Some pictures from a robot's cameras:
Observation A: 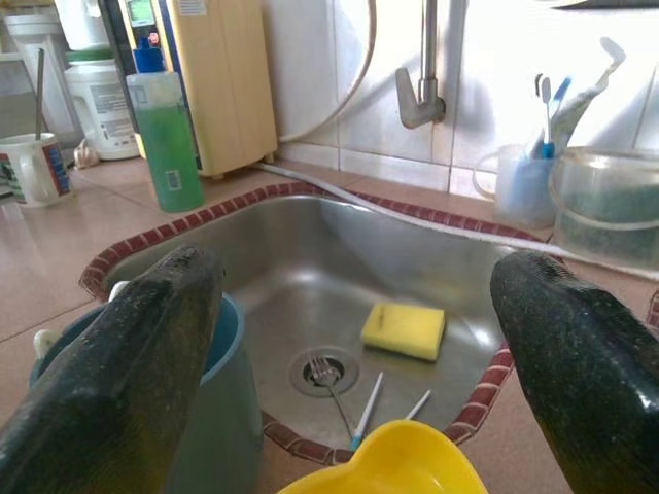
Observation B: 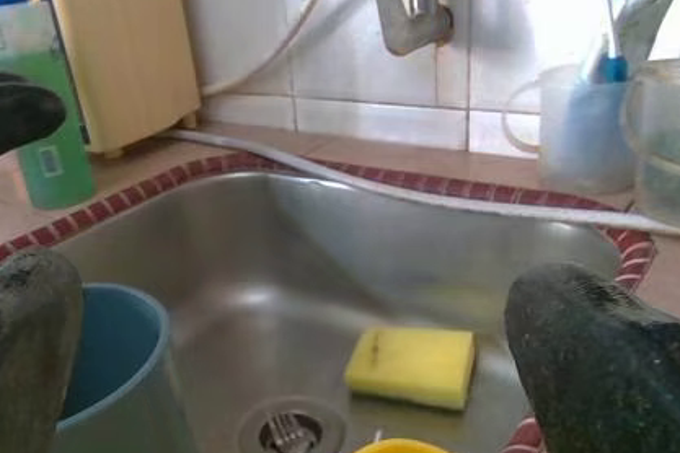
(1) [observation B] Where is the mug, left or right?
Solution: right
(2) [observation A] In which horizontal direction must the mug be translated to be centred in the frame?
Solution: right
